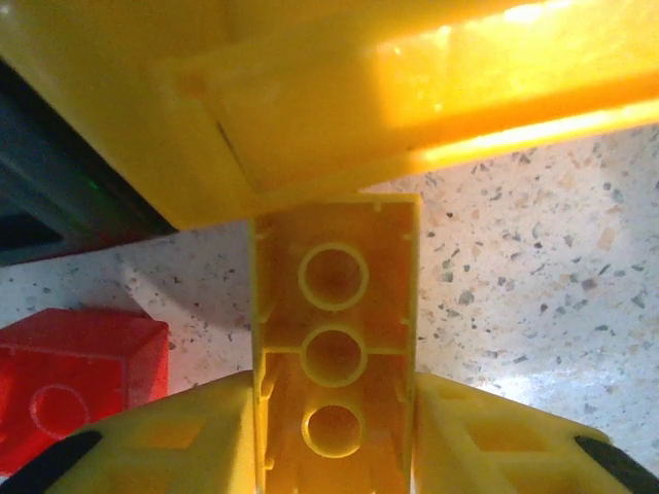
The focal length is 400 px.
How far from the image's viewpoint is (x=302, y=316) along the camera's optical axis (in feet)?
0.282

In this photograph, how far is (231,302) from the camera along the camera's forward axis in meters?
0.101

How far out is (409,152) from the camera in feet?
0.191

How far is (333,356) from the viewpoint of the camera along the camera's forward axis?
8.6cm

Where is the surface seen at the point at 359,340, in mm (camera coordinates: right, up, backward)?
(6, -18, -77)

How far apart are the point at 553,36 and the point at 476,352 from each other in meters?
0.074

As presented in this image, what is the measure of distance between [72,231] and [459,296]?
82 millimetres

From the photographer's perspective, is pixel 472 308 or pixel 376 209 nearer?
pixel 376 209

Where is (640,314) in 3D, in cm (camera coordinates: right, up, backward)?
(7.5, -1.6, -9.6)

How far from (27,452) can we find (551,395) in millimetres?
123

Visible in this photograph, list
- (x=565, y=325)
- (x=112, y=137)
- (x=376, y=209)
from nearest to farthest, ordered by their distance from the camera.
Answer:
(x=112, y=137) → (x=376, y=209) → (x=565, y=325)

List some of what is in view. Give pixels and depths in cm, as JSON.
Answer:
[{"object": "yellow bin", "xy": [207, 104], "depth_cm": 4.7}]

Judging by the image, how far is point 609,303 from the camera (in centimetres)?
9.6

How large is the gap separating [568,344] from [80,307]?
12.4 cm

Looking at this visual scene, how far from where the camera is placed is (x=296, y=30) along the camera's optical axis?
46 millimetres

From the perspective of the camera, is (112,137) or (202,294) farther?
(202,294)

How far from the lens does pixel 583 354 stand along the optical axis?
98 mm

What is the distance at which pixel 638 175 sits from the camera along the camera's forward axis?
90 mm
